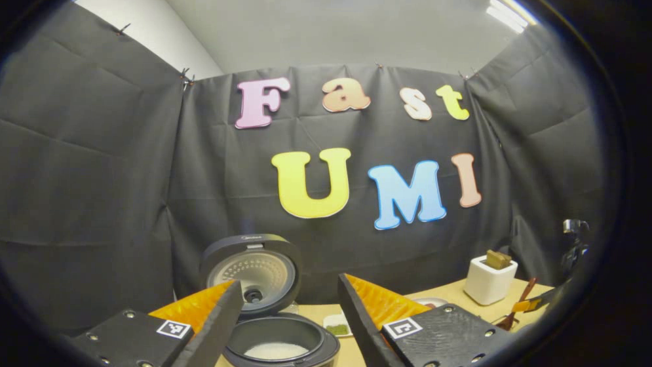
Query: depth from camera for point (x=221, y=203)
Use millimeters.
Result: 871 mm
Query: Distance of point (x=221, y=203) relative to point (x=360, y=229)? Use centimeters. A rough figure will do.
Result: 64 cm
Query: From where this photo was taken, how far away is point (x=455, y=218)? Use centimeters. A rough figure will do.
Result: 92 cm
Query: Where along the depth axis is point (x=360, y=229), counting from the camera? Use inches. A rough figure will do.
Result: 35 in
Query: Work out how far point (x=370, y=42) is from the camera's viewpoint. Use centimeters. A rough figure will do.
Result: 209 cm
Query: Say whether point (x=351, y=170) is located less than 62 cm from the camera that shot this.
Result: no
